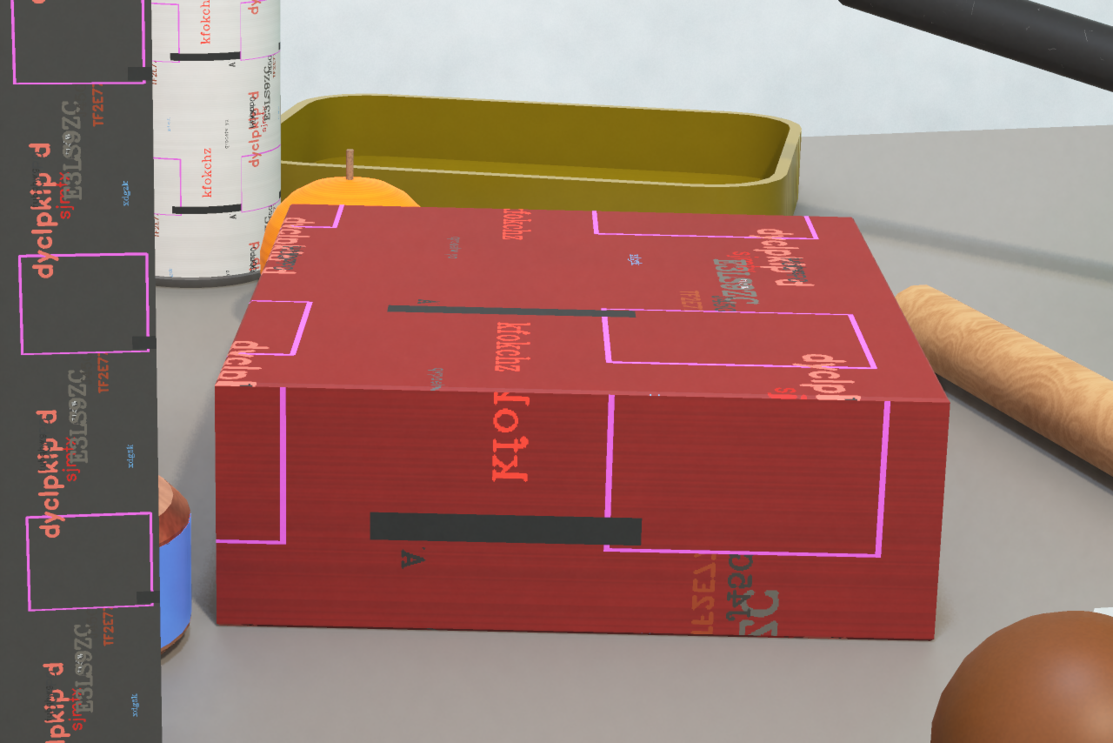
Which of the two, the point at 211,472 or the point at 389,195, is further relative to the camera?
the point at 389,195

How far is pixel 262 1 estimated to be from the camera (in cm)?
97.6

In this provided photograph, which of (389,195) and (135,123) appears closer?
(135,123)

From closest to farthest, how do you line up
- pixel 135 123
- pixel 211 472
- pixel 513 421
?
pixel 135 123
pixel 513 421
pixel 211 472

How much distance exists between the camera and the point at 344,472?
0.653 metres

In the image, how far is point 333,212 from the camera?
83.2cm

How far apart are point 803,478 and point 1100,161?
66.4 cm

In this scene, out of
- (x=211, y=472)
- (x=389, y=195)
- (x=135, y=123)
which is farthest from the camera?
(x=389, y=195)

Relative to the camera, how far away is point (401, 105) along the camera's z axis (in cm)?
121.9

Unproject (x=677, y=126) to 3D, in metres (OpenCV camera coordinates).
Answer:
(0.054, -0.109, 1.204)

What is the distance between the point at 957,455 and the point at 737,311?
0.124 metres

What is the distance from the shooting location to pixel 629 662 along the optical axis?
64.8 centimetres

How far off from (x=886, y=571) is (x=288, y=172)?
1.519ft

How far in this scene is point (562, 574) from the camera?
2.167ft

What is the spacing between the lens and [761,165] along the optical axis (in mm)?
1198

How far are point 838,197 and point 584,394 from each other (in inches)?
21.62

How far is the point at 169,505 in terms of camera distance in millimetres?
643

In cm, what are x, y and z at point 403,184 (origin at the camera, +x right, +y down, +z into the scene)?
(-6.0, -7.3, 105.8)

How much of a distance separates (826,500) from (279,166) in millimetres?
405

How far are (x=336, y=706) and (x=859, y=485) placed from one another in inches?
5.44

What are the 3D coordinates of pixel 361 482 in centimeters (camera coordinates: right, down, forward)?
(-4.7, 2.7, 65.4)

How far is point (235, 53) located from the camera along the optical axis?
97.1cm
